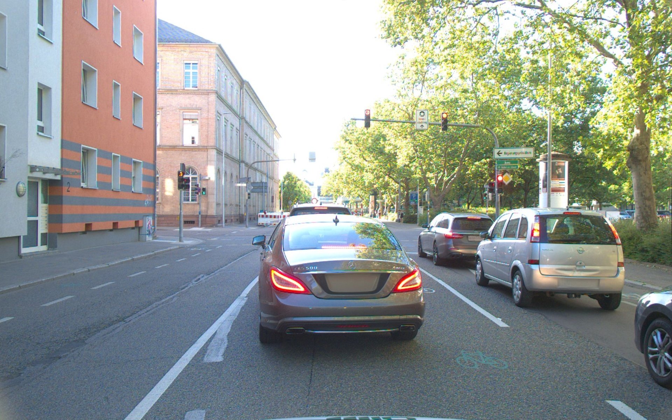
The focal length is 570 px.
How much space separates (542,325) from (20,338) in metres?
6.74

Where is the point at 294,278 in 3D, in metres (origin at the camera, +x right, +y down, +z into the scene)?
(-0.47, 0.69, 5.66)

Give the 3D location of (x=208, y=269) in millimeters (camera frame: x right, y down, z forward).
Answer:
(-3493, 1570, 14878)

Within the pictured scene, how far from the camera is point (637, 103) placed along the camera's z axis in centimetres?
1619

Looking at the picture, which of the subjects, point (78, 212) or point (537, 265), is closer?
point (537, 265)

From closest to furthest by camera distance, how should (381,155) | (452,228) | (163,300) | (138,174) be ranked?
(163,300) → (452,228) → (138,174) → (381,155)

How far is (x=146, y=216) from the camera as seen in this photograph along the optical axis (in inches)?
1018

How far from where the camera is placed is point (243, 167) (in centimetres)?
5655

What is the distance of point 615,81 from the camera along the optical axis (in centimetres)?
1859

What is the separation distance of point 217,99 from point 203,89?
1.40 metres

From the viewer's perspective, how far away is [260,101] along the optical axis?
66239 millimetres

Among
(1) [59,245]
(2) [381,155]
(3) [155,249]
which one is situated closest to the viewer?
(1) [59,245]

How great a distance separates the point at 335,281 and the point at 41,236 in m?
14.8

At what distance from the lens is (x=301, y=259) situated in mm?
5613

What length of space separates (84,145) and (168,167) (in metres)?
25.2

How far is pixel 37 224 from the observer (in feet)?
57.1

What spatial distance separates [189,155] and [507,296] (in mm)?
37214

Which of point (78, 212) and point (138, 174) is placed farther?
point (138, 174)

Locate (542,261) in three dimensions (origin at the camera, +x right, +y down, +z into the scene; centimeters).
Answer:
(318, 82, 895)

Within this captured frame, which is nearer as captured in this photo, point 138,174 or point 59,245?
point 59,245

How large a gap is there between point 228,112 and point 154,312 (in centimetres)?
4289

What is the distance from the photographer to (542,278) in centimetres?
895

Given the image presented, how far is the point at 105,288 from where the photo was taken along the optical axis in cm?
1122
